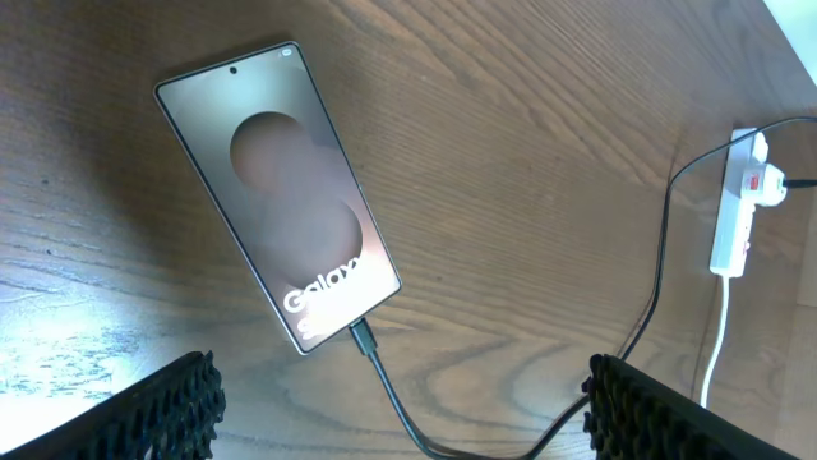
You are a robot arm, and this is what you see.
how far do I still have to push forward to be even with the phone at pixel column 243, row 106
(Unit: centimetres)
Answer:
Approximately 15.1 cm
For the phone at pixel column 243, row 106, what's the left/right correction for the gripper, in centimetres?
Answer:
8.8 cm to the left
